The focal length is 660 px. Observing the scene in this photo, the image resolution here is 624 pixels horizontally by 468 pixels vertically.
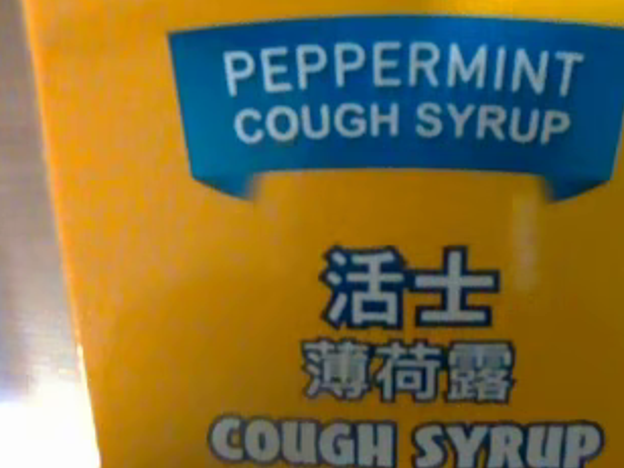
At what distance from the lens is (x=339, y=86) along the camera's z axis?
47 millimetres

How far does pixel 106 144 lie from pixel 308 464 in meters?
0.031

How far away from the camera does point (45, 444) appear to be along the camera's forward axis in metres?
0.349

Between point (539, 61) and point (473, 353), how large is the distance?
2.3cm

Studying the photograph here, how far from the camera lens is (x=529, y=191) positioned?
1.86 inches

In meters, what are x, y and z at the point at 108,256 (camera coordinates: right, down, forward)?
(-0.016, 0.002, 0.054)

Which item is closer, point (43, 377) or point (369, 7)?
point (369, 7)

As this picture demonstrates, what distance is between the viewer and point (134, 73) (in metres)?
0.049

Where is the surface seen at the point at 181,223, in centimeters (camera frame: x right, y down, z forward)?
(-1.0, -0.1, 5.2)

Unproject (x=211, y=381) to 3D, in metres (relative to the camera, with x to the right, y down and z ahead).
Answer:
(-0.008, 0.012, 0.056)

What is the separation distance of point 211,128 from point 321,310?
0.016m

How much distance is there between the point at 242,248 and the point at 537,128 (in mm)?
24

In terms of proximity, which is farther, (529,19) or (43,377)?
(43,377)

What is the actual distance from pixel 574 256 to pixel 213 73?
0.030 metres

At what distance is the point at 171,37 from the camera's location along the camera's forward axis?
0.156 ft

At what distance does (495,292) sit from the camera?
0.050 metres

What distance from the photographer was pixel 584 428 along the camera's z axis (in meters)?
0.053

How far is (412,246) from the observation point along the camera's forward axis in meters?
0.049

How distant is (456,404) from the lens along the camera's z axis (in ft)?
0.175

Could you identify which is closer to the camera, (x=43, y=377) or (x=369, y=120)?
(x=369, y=120)
